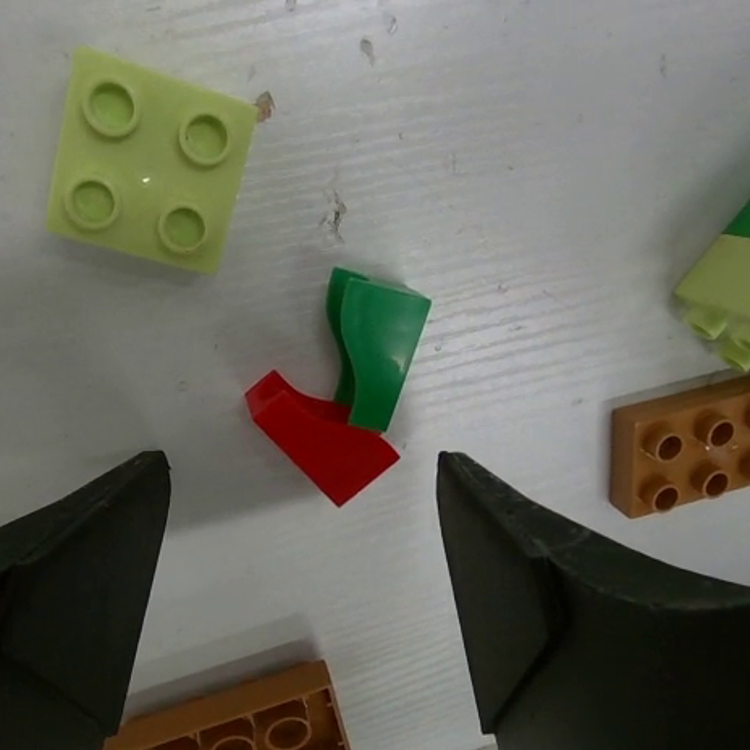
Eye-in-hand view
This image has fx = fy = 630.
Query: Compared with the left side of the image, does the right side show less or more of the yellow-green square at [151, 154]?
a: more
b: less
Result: b: less
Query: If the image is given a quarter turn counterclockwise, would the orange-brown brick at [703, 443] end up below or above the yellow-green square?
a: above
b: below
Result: a: above
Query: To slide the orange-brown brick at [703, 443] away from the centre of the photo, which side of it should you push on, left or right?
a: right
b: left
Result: b: left
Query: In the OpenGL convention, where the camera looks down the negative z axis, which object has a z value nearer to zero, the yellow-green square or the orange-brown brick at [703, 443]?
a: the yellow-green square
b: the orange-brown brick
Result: a: the yellow-green square
